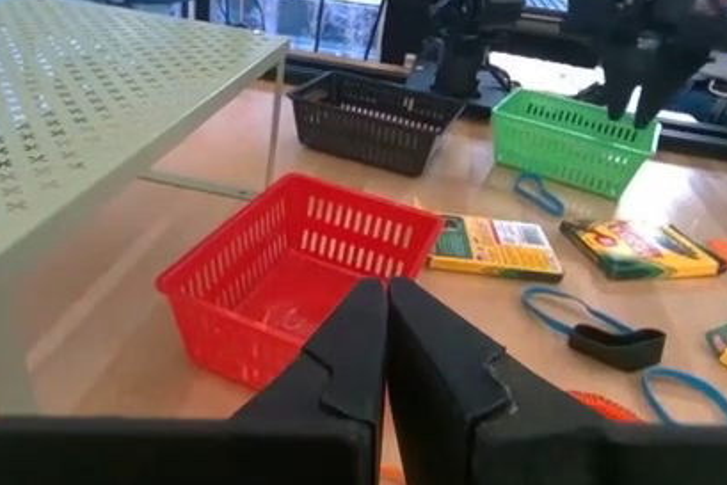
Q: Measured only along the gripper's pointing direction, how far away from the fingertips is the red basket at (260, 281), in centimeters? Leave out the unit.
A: 24.1
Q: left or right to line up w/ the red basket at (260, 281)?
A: left
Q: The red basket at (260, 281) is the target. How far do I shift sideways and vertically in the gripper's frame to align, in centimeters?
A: left 5.5, down 12.1
